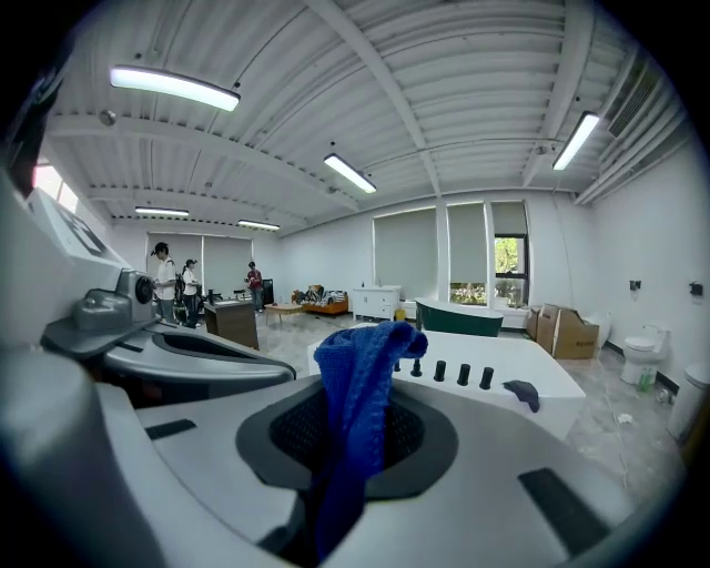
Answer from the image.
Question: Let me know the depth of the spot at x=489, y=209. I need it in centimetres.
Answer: ~260.0 cm

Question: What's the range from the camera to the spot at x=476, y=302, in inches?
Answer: ~121.3 in

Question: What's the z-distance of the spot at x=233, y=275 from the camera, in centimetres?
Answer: ~442.1 cm

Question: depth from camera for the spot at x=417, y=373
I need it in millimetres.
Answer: ~698 mm

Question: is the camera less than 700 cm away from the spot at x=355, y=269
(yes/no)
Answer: Yes

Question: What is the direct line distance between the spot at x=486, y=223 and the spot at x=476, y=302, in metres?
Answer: ~1.637 m

